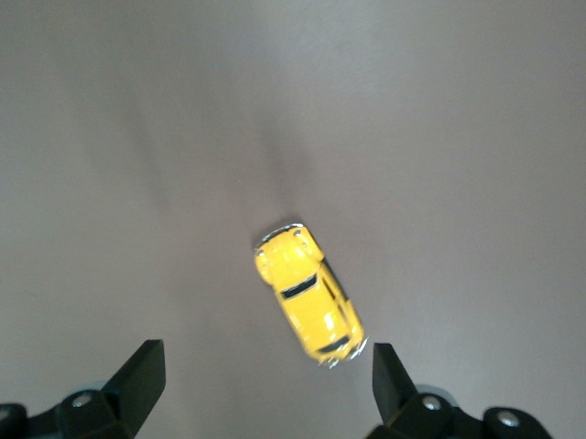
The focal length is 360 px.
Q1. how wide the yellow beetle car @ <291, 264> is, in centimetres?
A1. It measures about 4.7 cm.

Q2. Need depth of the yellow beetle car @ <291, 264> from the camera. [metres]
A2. I'd estimate 0.251 m.

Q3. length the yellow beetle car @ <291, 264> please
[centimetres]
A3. close to 11.1 cm

